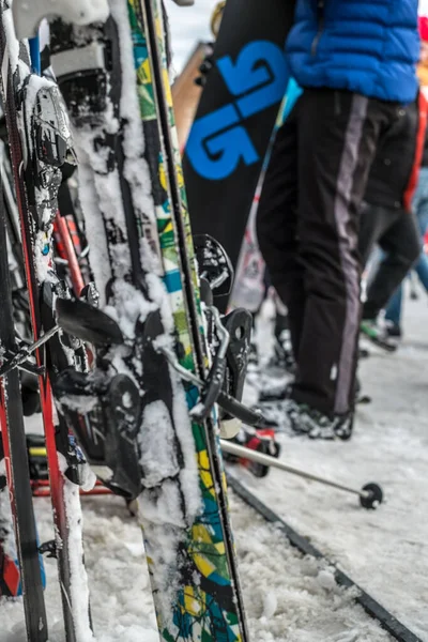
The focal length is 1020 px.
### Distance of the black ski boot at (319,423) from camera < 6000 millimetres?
Yes

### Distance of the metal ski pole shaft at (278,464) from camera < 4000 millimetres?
Yes

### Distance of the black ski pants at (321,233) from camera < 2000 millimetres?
No

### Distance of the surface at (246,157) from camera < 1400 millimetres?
No

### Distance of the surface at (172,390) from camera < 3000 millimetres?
Yes

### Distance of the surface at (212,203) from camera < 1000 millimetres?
No

